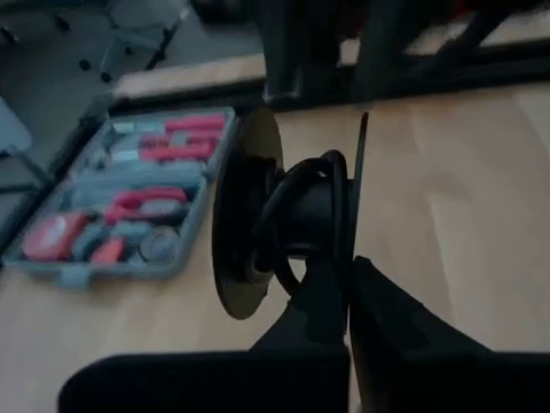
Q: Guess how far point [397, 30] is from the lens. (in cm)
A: 12.8 cm.
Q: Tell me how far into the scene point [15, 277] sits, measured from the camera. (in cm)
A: 43.2 cm.
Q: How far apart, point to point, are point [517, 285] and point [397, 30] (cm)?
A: 24.6 cm.
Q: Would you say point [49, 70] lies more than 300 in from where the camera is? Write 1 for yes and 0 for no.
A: 0
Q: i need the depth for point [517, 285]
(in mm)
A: 277 mm.
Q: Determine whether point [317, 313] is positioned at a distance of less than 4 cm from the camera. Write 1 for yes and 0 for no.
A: 0
